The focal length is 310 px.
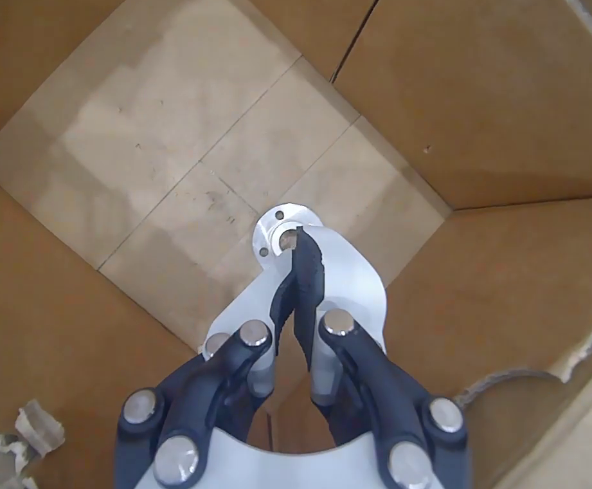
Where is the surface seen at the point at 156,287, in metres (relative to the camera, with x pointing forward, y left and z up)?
(0.224, 0.103, -0.032)

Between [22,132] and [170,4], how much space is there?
135 mm

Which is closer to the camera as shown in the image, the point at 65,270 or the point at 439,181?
the point at 65,270

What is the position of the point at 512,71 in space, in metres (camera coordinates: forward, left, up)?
(0.120, -0.089, 0.071)

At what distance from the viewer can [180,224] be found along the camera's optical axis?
0.223 m

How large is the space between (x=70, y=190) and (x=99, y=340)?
114mm

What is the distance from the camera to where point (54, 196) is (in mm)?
211

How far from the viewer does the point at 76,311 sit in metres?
0.167

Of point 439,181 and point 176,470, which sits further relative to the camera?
point 439,181

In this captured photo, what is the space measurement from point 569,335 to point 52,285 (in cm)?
24.5

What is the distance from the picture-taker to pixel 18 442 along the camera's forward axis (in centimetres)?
9.2

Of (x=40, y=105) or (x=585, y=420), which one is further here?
(x=40, y=105)

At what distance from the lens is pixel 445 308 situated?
173mm

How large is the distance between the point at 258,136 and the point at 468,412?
20.6cm

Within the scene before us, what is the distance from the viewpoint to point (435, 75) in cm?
15.2

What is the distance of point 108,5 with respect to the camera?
201 mm

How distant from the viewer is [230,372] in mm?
77

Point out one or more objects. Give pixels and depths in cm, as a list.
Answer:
- small holed silver disc [271, 233]: 23.0 cm
